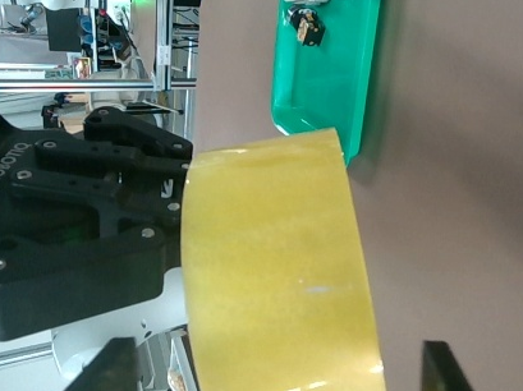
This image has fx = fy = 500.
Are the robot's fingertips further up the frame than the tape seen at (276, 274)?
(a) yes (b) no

b

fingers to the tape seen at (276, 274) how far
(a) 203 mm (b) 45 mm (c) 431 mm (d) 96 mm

b

